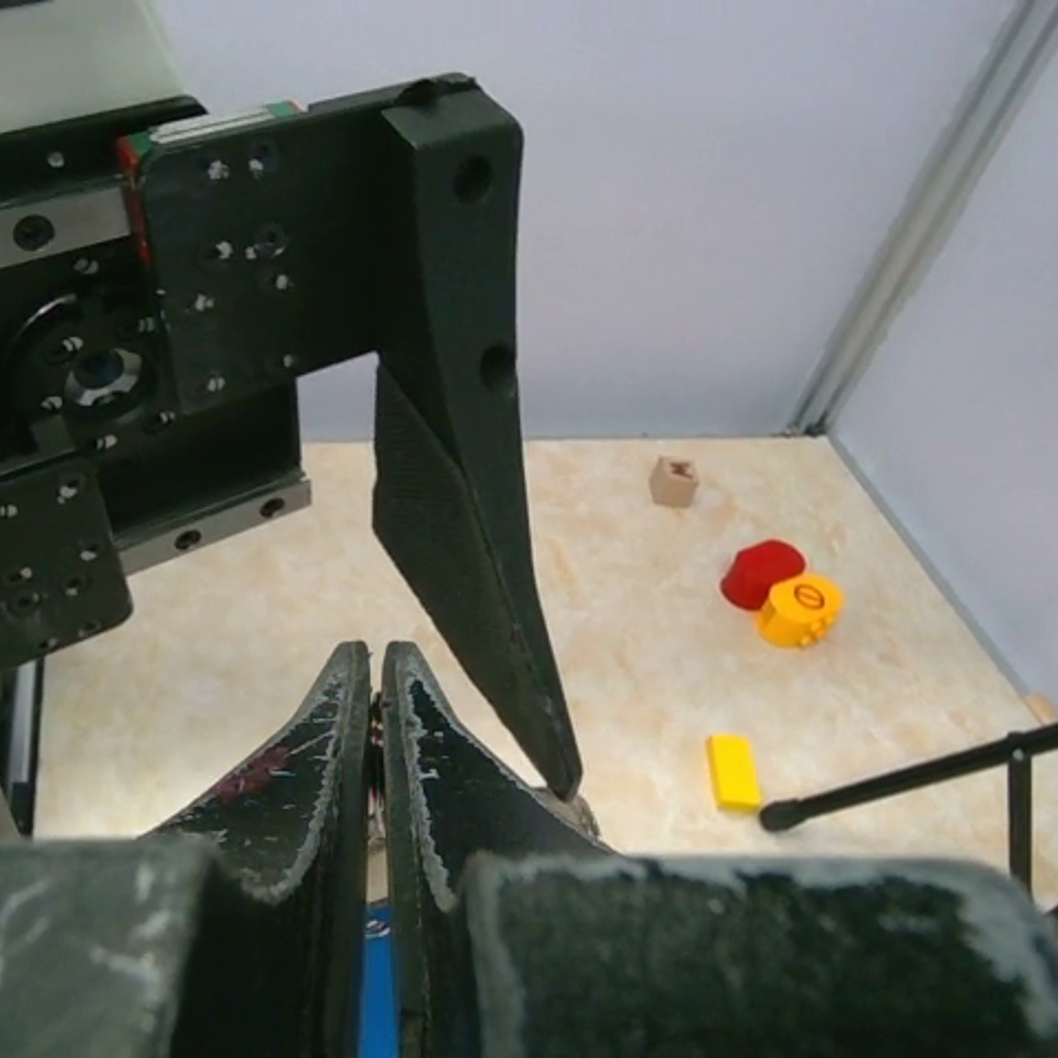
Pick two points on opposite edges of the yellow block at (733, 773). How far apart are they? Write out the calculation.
True size ≈ 4.9 cm
Edge pixels: (727, 735), (739, 809)
Apparent size = √((739 - 727)² + (809 - 735)²) = 75 px
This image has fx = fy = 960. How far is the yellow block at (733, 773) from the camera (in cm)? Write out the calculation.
Distance = focal length × true size / apparent size = 960 × 4.9 / 75 = 62.7 cm
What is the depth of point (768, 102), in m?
0.72
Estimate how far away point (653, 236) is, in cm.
78.6
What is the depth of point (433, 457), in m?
0.17
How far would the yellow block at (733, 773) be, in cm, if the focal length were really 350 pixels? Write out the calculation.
Distance = focal length × true size / apparent size = 350 × 4.9 / 75 = 22.9 cm
